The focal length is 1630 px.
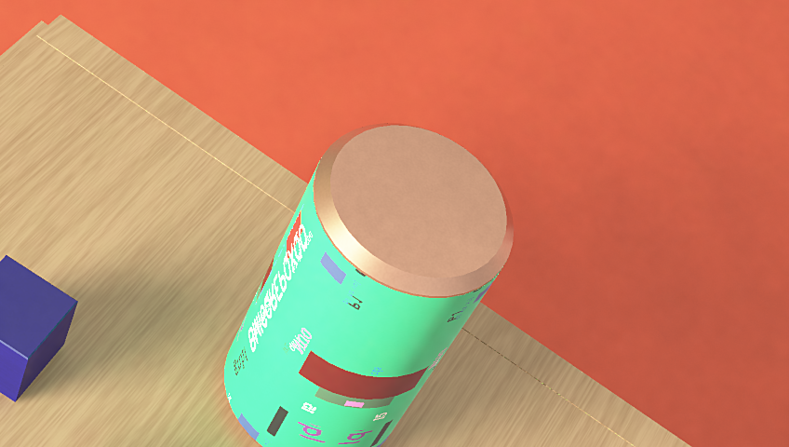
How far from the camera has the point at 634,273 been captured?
40.76 inches

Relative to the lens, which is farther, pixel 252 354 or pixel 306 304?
pixel 252 354

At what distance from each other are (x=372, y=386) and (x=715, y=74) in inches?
27.67

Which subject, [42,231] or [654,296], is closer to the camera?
[42,231]

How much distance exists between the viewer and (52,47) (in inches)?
25.68

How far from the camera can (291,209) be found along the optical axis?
0.64m

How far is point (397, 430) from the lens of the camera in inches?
23.64

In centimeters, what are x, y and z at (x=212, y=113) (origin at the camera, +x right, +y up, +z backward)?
(-11.1, 6.7, -99.8)

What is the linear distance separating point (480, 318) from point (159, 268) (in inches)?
5.05

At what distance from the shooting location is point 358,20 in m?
1.09

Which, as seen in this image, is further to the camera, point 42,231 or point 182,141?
point 182,141

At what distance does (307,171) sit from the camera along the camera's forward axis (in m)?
1.00

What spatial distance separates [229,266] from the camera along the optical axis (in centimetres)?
61.8

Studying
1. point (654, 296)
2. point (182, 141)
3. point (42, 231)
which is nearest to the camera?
point (42, 231)

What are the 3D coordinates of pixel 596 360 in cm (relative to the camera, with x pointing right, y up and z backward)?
(12.2, -8.3, -98.4)

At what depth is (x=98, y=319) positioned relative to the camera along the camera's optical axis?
0.59 m

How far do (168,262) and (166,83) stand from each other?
0.41 m

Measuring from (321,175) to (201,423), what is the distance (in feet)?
0.40

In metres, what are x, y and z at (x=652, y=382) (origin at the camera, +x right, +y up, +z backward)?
(0.157, -0.096, -0.989)

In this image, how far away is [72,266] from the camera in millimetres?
595

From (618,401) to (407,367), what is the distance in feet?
0.48

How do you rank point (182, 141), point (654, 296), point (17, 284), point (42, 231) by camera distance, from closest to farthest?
1. point (17, 284)
2. point (42, 231)
3. point (182, 141)
4. point (654, 296)

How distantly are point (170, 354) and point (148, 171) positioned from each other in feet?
0.27
